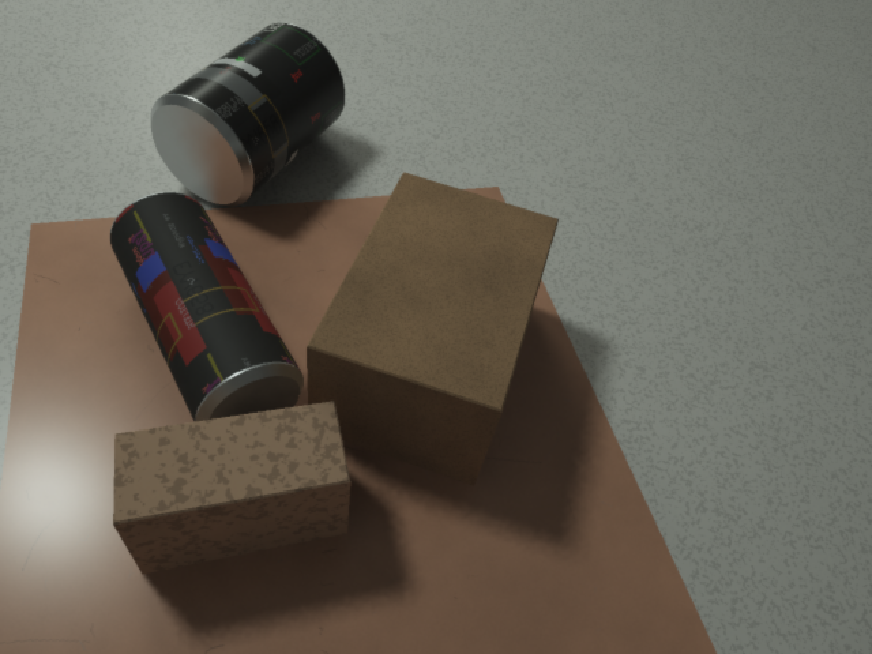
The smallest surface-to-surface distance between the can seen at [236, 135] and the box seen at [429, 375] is 3 inches.
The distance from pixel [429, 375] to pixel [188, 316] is 5 inches.
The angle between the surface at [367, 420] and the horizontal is 90 degrees.
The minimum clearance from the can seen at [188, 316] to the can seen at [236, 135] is 1 inch.
